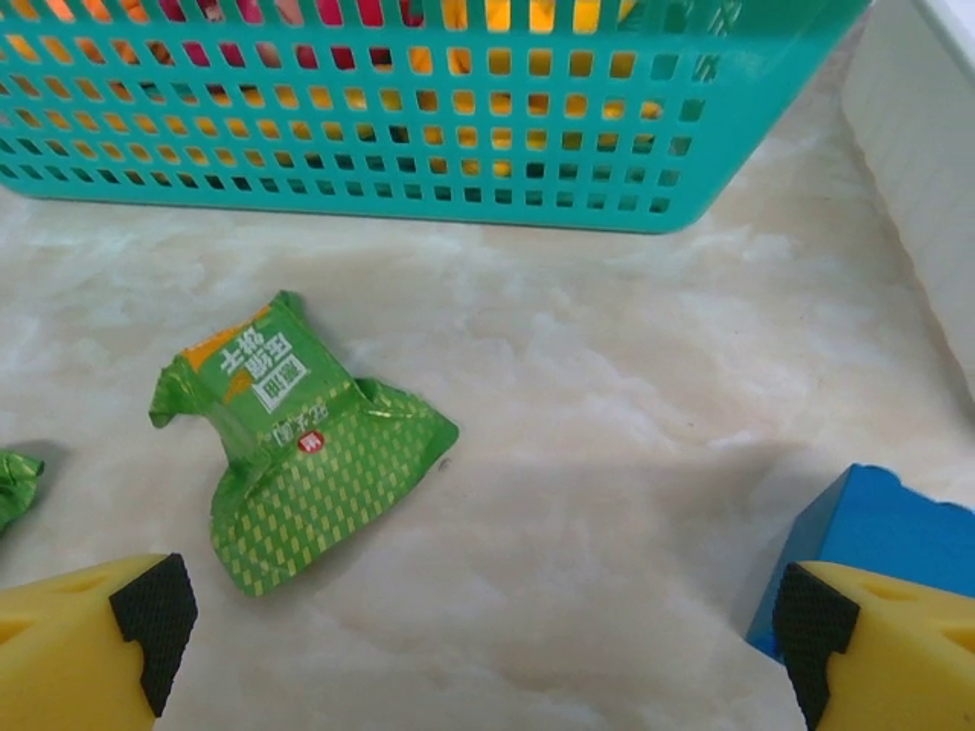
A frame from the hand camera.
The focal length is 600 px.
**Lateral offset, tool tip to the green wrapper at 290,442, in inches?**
left 2.0 inches

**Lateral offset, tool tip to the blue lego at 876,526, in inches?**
right 3.2 inches

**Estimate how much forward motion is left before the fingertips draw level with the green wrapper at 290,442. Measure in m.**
about 0.066 metres

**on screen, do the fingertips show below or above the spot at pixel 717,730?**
above

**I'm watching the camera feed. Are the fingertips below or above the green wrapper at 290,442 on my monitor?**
below

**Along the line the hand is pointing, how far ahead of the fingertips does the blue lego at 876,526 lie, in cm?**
about 2.8 centimetres

